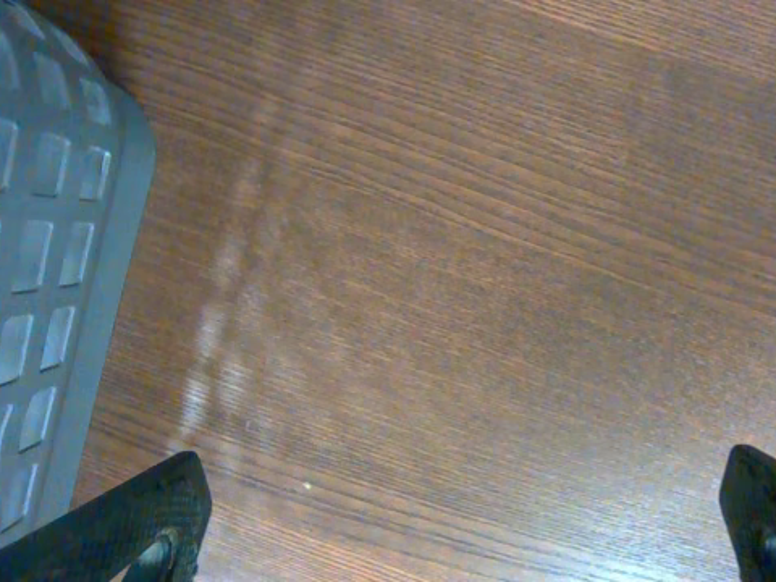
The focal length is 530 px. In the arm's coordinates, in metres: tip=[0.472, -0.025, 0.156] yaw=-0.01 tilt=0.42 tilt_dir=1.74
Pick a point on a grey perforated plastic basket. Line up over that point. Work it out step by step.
Grey perforated plastic basket: pixel (52, 146)
Going straight down, the gripper lands at: (491, 348)
Gap right in the picture ≈ -0.155 m
Gap up in the picture ≈ 0.080 m
Picture right, in the arm's axes = (cos(yaw), sin(yaw)) = (cos(-0.01), sin(-0.01)) = (1.000, -0.010)
Picture up, in the arm's axes = (-sin(yaw), cos(yaw)) = (0.010, 1.000)
Move = gap right × picture right + gap up × picture up = -0.155 × (1.000, -0.010) + 0.080 × (0.010, 1.000) = (-0.154, 0.082) m
New position = tip + move = (0.472, -0.025) + (-0.154, 0.082) = (0.318, 0.057) m
Distance to move = √((-0.154)² + 0.082²) = 0.174 m
Already lined up (within 0.02 m)? 0.174 ≥ 0.02, so no
